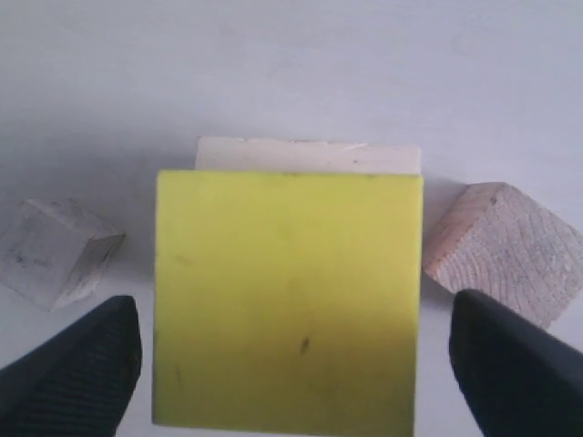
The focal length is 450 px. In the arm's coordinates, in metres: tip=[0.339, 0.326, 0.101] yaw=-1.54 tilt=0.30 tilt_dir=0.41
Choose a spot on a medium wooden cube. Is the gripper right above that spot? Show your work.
Medium wooden cube: at (57, 248)
Going straight down, the gripper lands at: (295, 326)
Error right in the picture ≈ -0.120 m
Error up in the picture ≈ 0.002 m
Picture right, in the arm's axes = (cos(yaw), sin(yaw)) = (cos(-1.54), sin(-1.54)) = (0.031, -1.000)
Picture up, in the arm's axes = (-sin(yaw), cos(yaw)) = (1.000, 0.031)
Move = error right · picture right + error up · picture up = -0.120 · (0.031, -1.000) + 0.002 · (1.000, 0.031) = (-0.002, 0.120) m
Goal = tip + move = (0.339, 0.326) + (-0.002, 0.120) = (0.337, 0.446) m
Length of the move = √((-0.002)² + 0.120²) = 0.120 m
Lined up (within 0.02 m)? 0.120 ≥ 0.02, so no
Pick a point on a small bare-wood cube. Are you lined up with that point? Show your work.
Small bare-wood cube: at (498, 245)
Going straight down, the gripper lands at: (295, 326)
Error right in the picture ≈ 0.075 m
Error up in the picture ≈ 0.013 m
Picture right, in the arm's axes = (cos(yaw), sin(yaw)) = (cos(-1.54), sin(-1.54)) = (0.031, -1.000)
Picture up, in the arm's axes = (-sin(yaw), cos(yaw)) = (1.000, 0.031)
Move = error right · picture right + error up · picture up = 0.075 · (0.031, -1.000) + 0.013 · (1.000, 0.031) = (0.015, -0.075) m
Goal = tip + move = (0.339, 0.326) + (0.015, -0.075) = (0.354, 0.251) m
Length of the move = √(0.015² + (-0.075)²) = 0.076 m
Lined up (within 0.02 m)? 0.076 ≥ 0.02, so no
